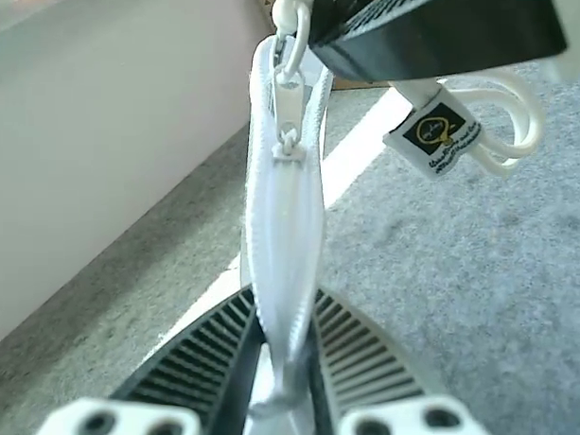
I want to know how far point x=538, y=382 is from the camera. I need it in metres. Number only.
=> 0.214
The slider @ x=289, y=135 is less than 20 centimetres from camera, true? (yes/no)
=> Yes
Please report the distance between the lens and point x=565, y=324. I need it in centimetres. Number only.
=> 22.9
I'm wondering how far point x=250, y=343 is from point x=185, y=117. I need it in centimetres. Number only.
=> 49.3
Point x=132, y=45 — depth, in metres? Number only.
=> 0.489
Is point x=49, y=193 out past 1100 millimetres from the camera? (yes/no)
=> No
